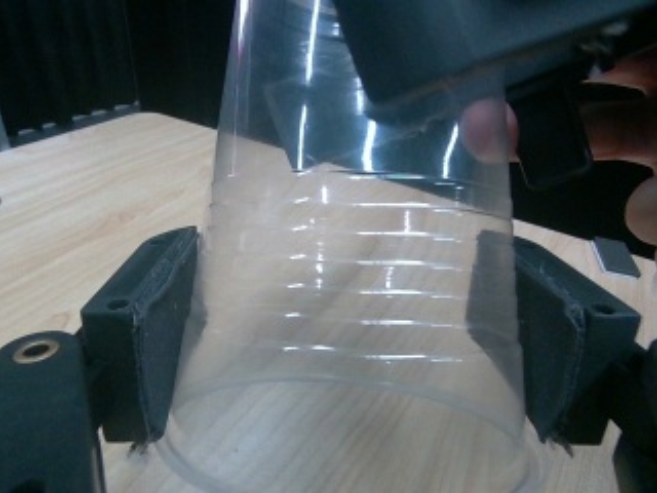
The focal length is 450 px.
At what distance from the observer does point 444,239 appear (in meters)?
0.076

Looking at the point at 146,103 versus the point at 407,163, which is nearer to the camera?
the point at 407,163

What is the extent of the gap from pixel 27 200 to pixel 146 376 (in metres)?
0.337

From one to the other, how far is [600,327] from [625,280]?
0.290 m

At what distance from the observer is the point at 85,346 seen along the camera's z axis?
2.67 inches

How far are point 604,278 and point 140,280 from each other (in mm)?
318

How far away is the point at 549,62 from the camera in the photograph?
12.2 centimetres

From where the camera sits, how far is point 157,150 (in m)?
0.429

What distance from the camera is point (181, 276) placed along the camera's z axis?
0.276 feet

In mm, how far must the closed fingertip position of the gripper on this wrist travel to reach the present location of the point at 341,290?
39

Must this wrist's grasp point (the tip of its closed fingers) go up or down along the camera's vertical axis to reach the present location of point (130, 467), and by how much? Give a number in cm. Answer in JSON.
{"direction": "down", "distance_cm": 7.9}

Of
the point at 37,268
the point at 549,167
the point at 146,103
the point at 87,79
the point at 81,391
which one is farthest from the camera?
the point at 87,79

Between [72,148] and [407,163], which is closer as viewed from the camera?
[407,163]

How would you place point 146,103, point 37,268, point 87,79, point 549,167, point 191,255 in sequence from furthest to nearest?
point 87,79, point 146,103, point 37,268, point 549,167, point 191,255

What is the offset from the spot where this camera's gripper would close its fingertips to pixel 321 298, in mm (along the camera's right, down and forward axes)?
(-2, 1, -38)

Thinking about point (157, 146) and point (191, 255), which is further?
point (157, 146)

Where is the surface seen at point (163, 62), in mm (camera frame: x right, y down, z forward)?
(-487, -541, 1275)

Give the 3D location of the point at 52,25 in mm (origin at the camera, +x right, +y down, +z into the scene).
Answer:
(-1195, -957, 1832)

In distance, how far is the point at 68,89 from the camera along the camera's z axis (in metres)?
1.979

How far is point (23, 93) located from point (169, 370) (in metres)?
2.273

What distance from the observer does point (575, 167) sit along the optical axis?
0.139 meters

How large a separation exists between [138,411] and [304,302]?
0.109 ft

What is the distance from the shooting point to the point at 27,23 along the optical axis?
1752 millimetres

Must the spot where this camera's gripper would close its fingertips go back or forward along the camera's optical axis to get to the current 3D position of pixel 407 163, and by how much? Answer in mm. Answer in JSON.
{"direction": "back", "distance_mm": 38}

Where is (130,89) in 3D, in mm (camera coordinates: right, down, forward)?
(-1032, -818, 2242)

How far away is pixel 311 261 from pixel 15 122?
229.0 cm

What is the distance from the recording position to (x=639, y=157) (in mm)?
143
